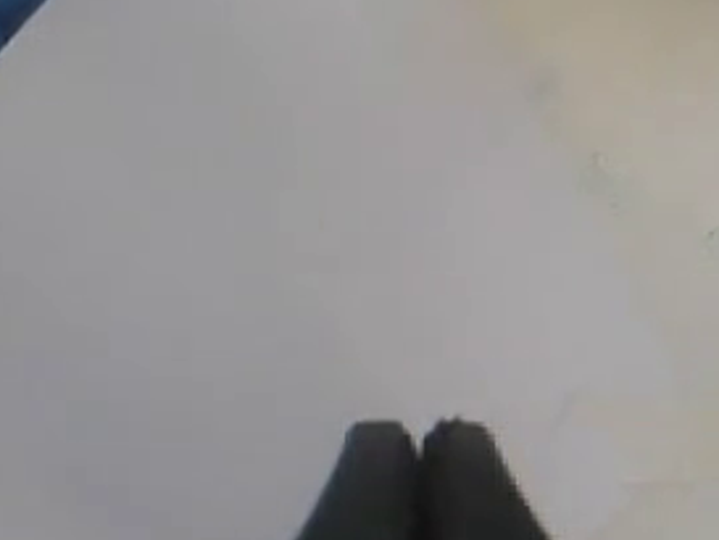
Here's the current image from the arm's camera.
**Estimate the real-world distance between the surface at (464, 399) and the surface at (404, 306). (Unit: cm) Tell me briefly.**
Just about 2.5 cm.

**What's the camera depth reading for the surface at (480, 19)? (Unit: cm) Answer in a sentence.**
The depth is 28.3 cm.

**What depth does the camera see the surface at (188, 22) at? (Unit: cm) Answer in a sentence.**
The surface at (188, 22) sits about 25.1 cm away.

